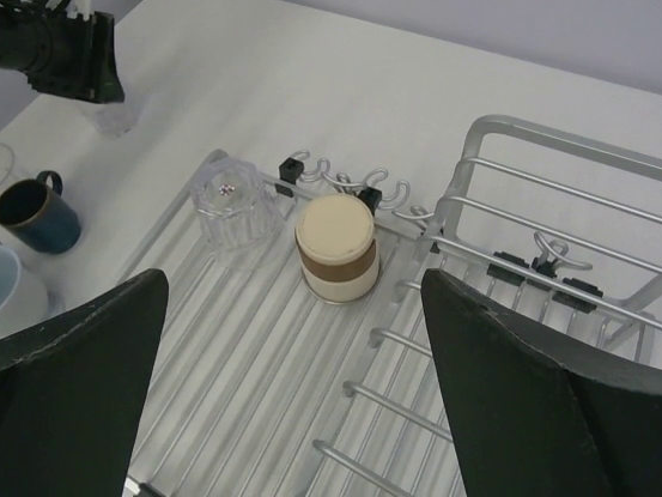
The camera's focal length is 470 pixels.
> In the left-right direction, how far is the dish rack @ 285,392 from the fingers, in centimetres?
For the dish rack @ 285,392: 1.5cm to the left.
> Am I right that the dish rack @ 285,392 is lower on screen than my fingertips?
Yes.
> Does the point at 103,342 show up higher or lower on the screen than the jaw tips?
The point at 103,342 is lower in the image.
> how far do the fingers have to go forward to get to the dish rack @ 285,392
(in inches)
2.9in from the fingertips.
